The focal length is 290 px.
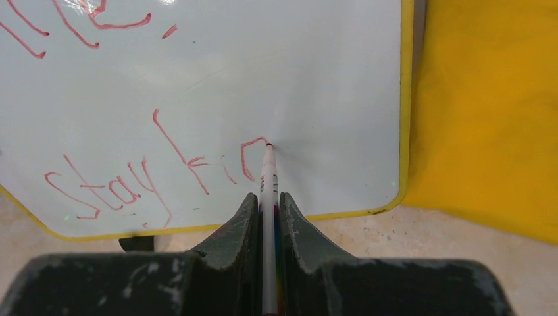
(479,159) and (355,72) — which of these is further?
(479,159)

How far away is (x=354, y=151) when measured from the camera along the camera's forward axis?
0.211m

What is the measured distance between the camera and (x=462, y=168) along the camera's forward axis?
22.1 cm

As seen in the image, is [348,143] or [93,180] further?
[93,180]

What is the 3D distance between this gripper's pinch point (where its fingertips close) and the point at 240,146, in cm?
7.6

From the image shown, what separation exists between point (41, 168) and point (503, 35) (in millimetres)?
402

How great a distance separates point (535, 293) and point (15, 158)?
442 mm

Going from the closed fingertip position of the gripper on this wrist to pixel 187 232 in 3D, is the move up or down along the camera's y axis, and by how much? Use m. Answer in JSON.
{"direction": "down", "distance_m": 0.056}

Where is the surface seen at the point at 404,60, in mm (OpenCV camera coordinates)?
(75, -59, 169)

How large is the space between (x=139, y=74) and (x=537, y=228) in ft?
0.994

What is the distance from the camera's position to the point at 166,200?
254mm

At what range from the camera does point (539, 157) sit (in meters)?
0.208

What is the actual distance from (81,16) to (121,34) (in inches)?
0.89

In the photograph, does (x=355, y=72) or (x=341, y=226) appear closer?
(x=355, y=72)

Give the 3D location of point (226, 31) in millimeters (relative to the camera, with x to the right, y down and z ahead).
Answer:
(-31, -75, 165)

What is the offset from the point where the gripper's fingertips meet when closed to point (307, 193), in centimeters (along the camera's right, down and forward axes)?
(2.8, 0.8, 8.9)

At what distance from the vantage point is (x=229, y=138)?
0.210 m

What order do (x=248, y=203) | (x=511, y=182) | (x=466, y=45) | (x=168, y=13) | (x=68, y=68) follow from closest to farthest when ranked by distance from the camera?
1. (x=248, y=203)
2. (x=168, y=13)
3. (x=68, y=68)
4. (x=511, y=182)
5. (x=466, y=45)

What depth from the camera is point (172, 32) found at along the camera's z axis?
0.548 ft

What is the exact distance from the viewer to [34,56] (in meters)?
0.180

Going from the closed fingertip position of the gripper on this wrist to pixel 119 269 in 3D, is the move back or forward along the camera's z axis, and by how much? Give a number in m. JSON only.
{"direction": "back", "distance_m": 0.116}

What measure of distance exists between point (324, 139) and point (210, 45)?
99mm

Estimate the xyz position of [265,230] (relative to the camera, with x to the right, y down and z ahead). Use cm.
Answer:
(-0.5, 2.8, 11.2)

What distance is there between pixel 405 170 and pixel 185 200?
185mm

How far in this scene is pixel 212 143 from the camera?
21.4 cm

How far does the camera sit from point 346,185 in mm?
230

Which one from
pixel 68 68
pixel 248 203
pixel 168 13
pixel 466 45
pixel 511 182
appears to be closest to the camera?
pixel 248 203
